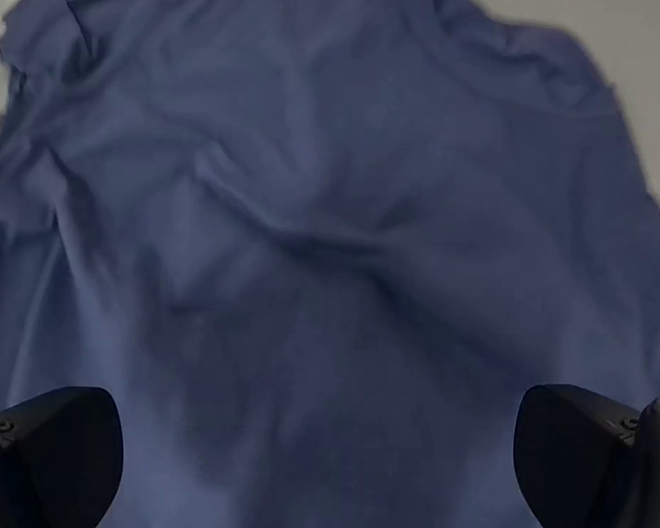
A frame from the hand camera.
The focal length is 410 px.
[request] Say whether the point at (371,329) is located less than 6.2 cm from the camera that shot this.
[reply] No
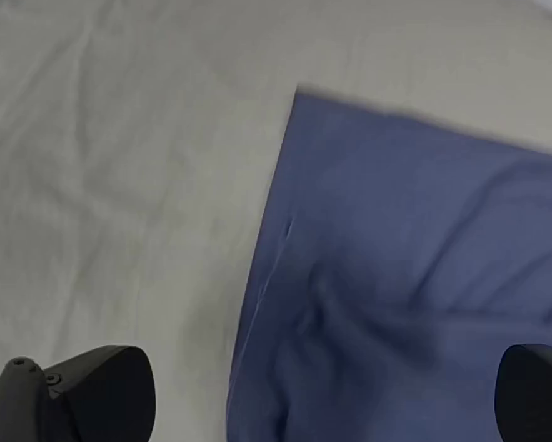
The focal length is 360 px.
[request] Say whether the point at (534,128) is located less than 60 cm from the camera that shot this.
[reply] Yes
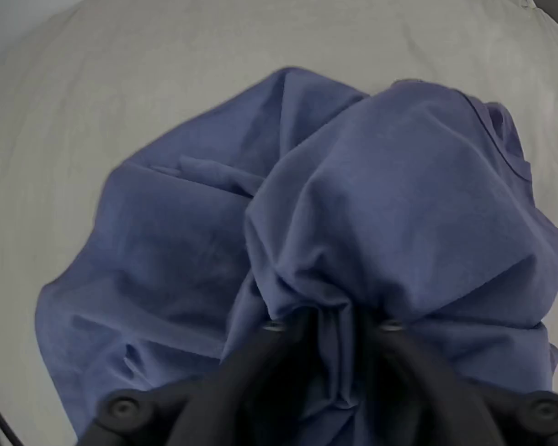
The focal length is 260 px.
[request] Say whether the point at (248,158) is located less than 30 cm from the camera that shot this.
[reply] Yes
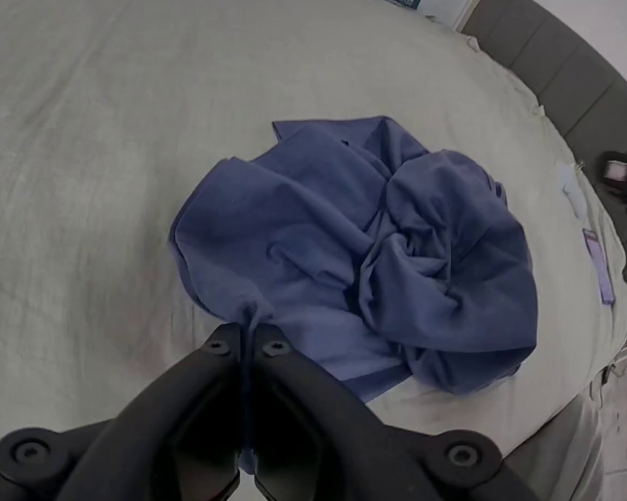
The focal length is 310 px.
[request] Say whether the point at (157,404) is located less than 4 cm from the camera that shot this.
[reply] No
